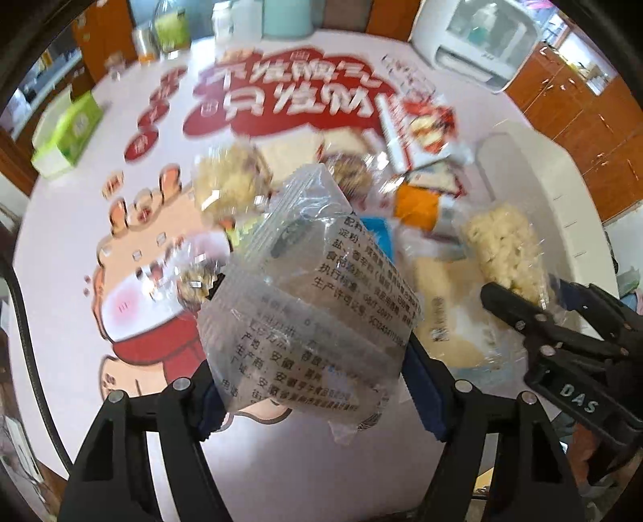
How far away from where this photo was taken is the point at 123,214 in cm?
18.7

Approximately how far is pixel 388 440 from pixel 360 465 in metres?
0.031

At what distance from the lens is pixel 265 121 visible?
235 millimetres

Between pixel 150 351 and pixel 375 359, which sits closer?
pixel 375 359

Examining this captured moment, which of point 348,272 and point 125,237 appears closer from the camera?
point 348,272

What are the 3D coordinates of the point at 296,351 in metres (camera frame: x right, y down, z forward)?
(-0.007, 0.024, 0.071)

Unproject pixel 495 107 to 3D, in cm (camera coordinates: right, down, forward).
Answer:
(37.2, -34.8, 33.3)

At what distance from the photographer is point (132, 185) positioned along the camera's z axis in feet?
0.646

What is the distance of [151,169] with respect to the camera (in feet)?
0.672

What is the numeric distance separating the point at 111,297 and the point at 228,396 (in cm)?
18.3

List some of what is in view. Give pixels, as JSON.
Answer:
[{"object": "clear-wrapped snack block", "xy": [310, 305]}, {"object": "worktop", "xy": [72, 249]}]

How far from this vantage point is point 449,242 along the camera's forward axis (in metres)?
0.195

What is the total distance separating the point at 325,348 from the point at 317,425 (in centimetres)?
12.1

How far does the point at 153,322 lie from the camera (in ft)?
0.539

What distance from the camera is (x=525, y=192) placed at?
170 mm

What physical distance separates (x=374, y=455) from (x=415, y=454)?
0.126ft

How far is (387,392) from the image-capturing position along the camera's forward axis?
0.096 meters

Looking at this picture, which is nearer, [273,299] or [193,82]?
[273,299]
